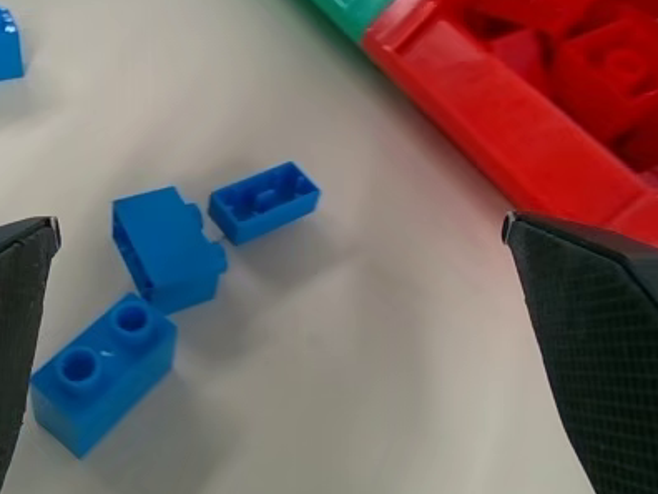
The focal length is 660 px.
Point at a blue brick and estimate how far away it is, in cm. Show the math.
Location: (85, 390)
Edge pixels: (46, 428), (160, 314)
Size in the image = √((160 - 46)² + (428 - 314)²) = 161 px
Physical size ≈ 3.5 cm
Distance from the camera = focal length × physical size / size in the image = 660 × 3.5 / 161 = 14.3 cm
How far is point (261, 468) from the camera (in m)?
0.155
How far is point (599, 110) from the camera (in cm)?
22.9
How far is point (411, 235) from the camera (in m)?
0.214
